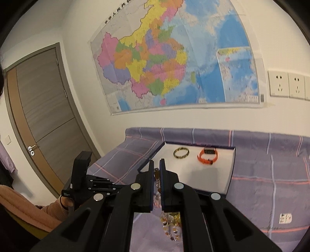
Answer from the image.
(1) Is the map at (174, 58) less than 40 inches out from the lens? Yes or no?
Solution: yes
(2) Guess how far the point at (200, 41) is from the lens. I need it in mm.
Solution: 293 millimetres
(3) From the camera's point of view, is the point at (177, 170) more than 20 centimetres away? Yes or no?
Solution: yes
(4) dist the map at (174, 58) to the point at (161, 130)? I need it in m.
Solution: 0.353 metres
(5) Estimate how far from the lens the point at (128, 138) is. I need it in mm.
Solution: 734 millimetres
